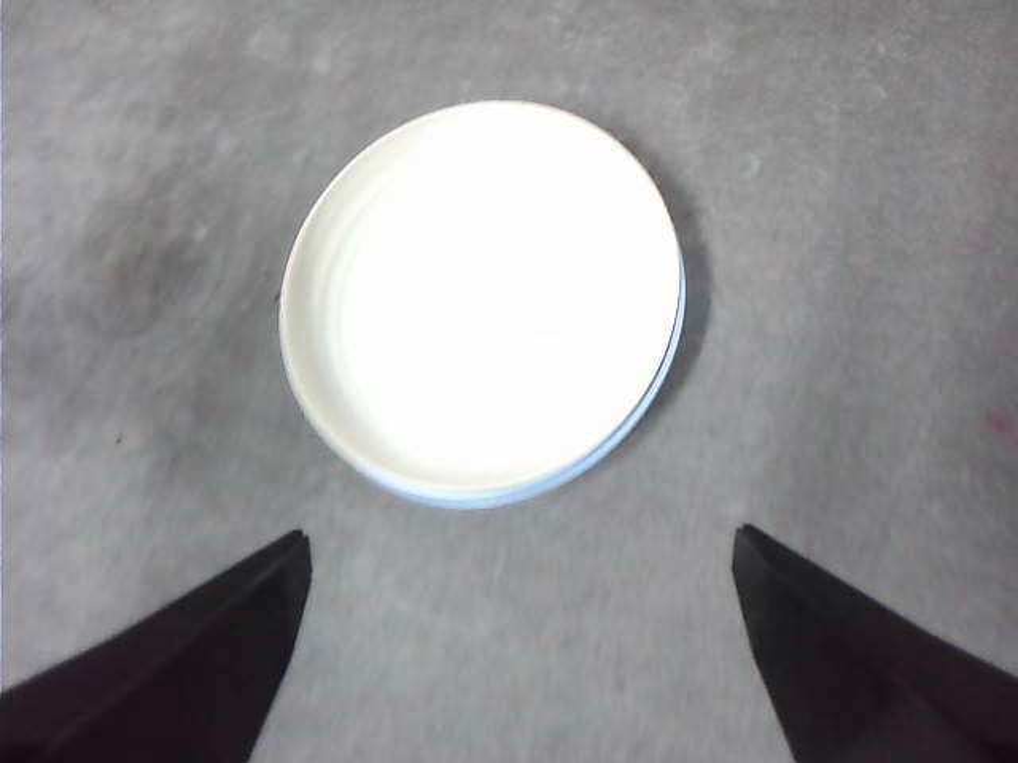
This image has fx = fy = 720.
- the white plate width (real): 20.8 centimetres
- Euclidean distance the white plate seen at (x=485, y=293) to the blue crescent seen at (x=611, y=441): 11.1 centimetres
- depth at the white plate: 38.3 centimetres
